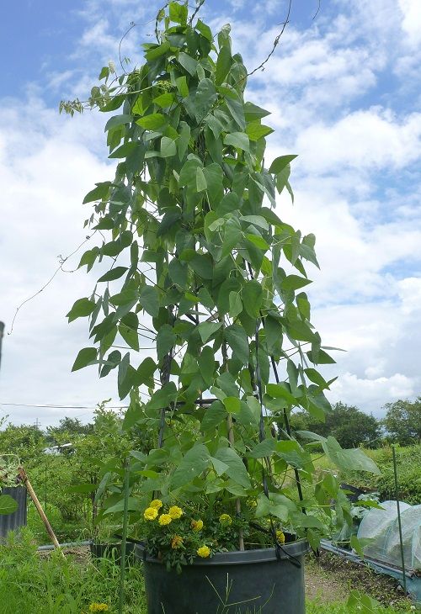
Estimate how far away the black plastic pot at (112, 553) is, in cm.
348.6
